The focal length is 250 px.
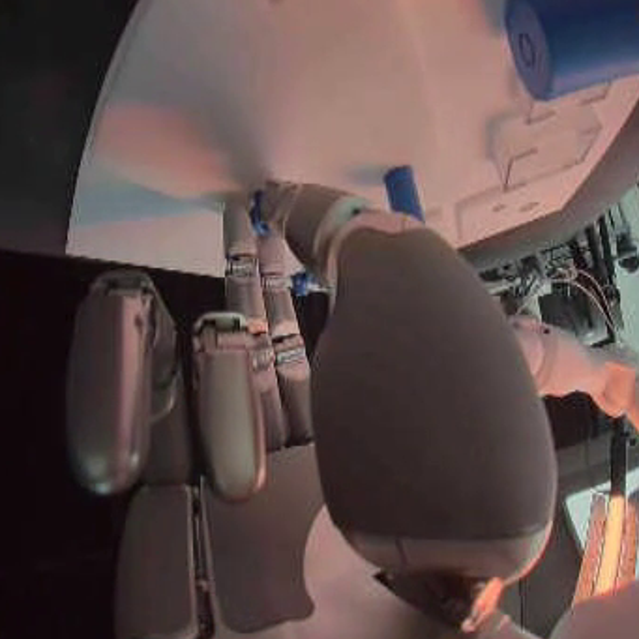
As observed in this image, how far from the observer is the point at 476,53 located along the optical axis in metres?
0.07

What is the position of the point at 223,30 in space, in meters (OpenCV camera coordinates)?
(-0.030, -0.068, 0.052)

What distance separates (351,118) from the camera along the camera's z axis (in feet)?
0.32

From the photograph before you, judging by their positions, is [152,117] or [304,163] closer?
[152,117]

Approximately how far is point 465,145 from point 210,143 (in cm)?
14.1

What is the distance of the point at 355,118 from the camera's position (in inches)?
3.84

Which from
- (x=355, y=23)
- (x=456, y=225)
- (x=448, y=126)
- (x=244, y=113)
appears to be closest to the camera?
(x=355, y=23)

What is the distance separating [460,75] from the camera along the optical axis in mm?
77

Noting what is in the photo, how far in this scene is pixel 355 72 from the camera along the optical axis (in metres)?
0.07

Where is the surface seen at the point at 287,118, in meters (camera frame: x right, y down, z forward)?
(-0.014, -0.067, 0.091)

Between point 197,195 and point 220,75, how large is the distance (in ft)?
0.21

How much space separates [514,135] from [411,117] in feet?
0.23

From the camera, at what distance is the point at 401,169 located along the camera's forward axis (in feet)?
0.40

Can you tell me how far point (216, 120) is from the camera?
0.269 ft

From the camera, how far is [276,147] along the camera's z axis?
0.10 m

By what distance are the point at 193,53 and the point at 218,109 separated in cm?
2.3

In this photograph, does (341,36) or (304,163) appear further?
(304,163)

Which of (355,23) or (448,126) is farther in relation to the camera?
(448,126)

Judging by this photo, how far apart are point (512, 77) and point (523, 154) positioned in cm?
4.5

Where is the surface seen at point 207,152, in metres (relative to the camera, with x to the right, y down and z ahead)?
(-0.051, -0.058, 0.096)

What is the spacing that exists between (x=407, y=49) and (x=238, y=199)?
10.5 centimetres

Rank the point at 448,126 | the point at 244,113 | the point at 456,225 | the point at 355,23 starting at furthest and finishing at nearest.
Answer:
1. the point at 456,225
2. the point at 448,126
3. the point at 244,113
4. the point at 355,23

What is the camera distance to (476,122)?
104 mm
